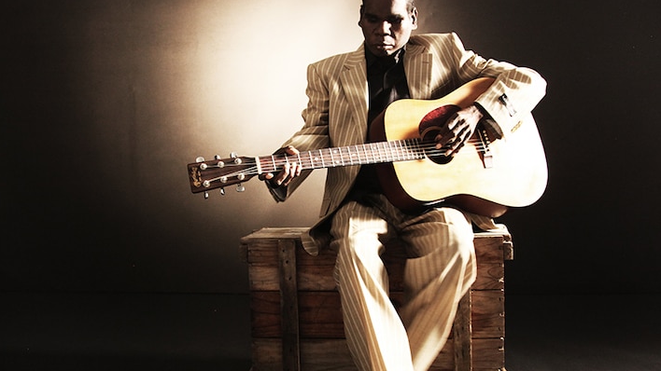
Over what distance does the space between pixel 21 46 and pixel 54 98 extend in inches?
14.8

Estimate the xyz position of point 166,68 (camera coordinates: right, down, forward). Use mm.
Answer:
(-975, -698, 3864)

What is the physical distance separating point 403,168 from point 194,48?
2042mm

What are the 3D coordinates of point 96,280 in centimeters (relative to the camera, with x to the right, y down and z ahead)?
(-145, 59, 403)

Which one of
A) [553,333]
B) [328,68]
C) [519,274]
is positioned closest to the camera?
[328,68]

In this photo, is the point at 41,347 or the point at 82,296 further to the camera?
the point at 82,296

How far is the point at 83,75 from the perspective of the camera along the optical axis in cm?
391

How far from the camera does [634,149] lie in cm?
366

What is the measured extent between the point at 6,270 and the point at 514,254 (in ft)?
10.3

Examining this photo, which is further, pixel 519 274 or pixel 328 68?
pixel 519 274

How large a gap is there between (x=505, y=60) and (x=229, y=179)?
2149 millimetres

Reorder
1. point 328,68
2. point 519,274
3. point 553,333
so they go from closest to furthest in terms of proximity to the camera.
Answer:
point 328,68 < point 553,333 < point 519,274

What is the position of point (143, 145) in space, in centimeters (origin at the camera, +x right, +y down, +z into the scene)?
(-113, -24, 393)

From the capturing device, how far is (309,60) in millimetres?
3761

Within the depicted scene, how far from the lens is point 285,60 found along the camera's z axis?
3.79 metres

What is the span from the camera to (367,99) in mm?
2510

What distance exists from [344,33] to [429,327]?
208 cm

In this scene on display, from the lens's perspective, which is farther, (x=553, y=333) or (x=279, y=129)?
(x=279, y=129)

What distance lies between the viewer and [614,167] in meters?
3.68

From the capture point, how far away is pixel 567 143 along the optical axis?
3678 millimetres

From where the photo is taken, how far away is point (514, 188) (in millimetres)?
2389

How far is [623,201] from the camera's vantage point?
370 cm

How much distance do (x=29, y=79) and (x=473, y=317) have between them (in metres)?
3.04
